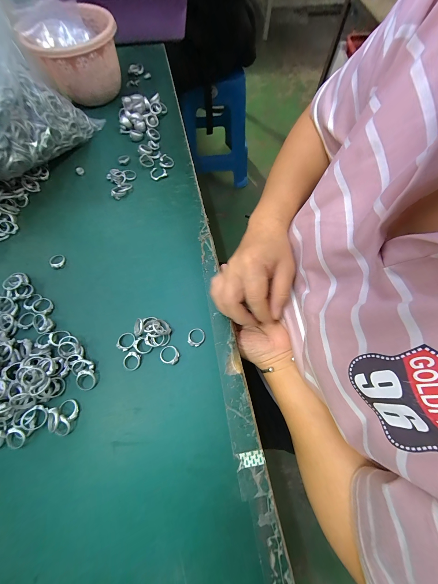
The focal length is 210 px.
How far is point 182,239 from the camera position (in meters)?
0.311

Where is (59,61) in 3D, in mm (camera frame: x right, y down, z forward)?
(-248, -357, 350)

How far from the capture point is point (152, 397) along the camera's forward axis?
0.229 m

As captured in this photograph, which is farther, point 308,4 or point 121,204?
point 308,4

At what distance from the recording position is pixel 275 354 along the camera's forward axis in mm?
251

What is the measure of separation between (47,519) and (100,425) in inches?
3.44

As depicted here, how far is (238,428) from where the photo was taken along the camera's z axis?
21.4cm

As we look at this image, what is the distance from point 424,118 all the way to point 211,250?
0.223 metres

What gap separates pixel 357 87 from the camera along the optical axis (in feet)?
0.661

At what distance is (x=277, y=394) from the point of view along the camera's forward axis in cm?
24.0

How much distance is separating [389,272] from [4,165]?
0.439 m

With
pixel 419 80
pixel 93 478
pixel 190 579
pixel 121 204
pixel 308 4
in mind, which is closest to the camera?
pixel 419 80

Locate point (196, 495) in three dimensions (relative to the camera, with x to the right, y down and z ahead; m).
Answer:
(-0.022, 0.200, 0.196)

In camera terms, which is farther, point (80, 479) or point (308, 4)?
point (308, 4)

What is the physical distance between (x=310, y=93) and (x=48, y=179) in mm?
1956

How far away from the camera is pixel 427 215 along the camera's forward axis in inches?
5.48

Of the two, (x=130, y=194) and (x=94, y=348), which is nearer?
(x=94, y=348)

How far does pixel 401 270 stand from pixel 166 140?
0.415 m

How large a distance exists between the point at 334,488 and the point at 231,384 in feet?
0.414

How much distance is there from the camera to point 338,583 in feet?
2.158

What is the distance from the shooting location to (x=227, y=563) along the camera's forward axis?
17.3cm

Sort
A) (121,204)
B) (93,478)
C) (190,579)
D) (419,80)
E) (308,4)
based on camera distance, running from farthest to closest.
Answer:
(308,4)
(121,204)
(93,478)
(190,579)
(419,80)

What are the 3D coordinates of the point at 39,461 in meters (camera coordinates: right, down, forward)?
(-0.184, 0.175, 0.209)
